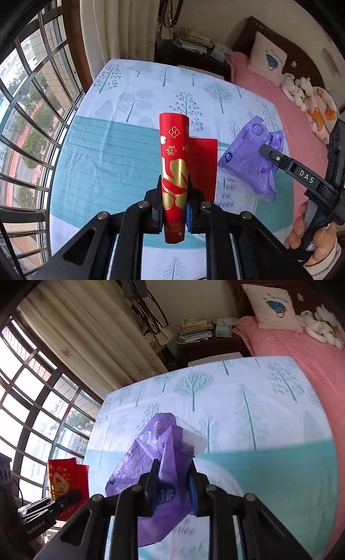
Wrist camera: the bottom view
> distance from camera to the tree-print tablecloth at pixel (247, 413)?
~0.213 m
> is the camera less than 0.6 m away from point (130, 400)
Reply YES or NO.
YES
